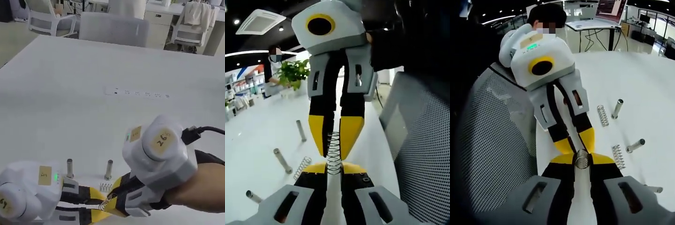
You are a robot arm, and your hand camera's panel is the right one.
- Determine the distance from the surface at [521, 145] to the surface at [626, 139]. [mm] Just the number.
= 237
- Find the depth of the surface at [521, 145]. [mm] Just the number.
= 213
- Of the surface at [585, 72] and the surface at [656, 138], which is a longer way from the camera?
= surface at [585, 72]
- I need the depth offset of the surface at [626, 139] relative to the surface at [540, 91], please. [mm] Just the number.
= 38
